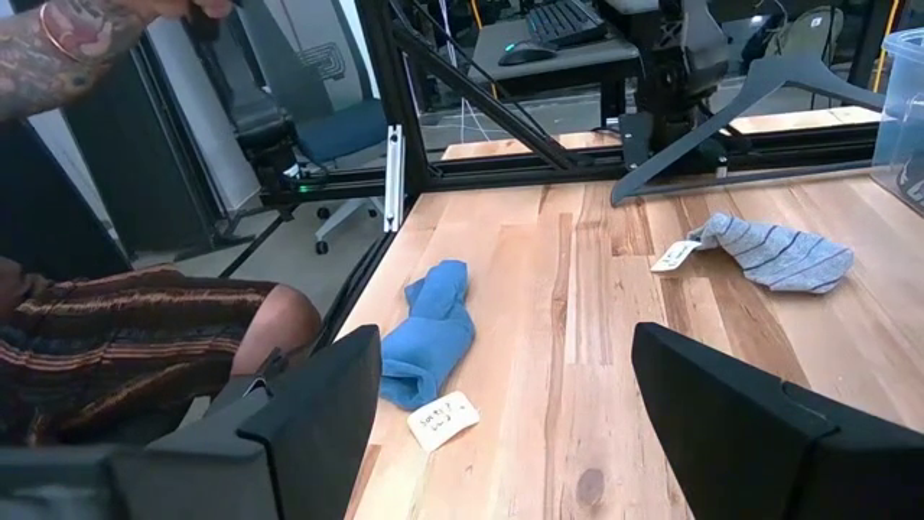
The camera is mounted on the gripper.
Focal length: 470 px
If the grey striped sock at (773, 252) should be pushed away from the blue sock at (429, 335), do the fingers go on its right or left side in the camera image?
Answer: left
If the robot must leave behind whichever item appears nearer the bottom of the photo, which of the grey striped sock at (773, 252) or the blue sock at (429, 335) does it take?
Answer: the grey striped sock
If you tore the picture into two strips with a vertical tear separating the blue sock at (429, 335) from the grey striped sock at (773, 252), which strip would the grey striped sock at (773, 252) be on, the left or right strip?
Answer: right
